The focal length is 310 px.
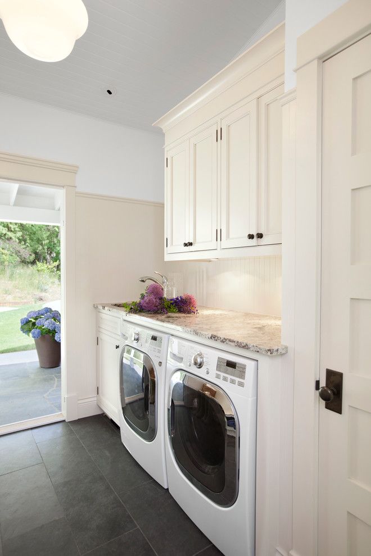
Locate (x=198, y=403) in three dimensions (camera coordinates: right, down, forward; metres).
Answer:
(0.06, 0.61, 1.52)

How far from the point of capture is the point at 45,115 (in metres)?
2.63

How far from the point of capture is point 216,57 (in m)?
2.28

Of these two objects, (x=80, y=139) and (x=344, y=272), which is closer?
(x=344, y=272)

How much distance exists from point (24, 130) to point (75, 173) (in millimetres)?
490

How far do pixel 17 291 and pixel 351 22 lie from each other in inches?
199

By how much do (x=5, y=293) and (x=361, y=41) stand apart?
511 cm

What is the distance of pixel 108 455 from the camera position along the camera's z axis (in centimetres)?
223

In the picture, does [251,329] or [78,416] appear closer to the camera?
[251,329]

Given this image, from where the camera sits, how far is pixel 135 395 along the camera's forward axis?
211 cm

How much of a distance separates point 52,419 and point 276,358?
7.68ft

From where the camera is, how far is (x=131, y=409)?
7.07 feet

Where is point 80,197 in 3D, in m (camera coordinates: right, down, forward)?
(-0.94, -0.72, 2.81)

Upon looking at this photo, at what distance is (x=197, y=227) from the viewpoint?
223 centimetres

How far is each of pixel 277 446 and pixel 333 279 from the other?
69 centimetres

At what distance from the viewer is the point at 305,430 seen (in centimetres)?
120

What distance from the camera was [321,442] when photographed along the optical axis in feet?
3.84

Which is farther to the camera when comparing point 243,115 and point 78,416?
point 78,416

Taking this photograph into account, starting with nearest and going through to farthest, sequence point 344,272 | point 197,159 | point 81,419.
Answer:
point 344,272, point 197,159, point 81,419

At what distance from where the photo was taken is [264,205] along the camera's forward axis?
66.2 inches

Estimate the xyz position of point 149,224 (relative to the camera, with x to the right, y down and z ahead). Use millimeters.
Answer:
(-370, -548, 3213)

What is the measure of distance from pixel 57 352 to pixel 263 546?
372 centimetres

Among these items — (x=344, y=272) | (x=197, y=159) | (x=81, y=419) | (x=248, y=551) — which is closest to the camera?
(x=344, y=272)
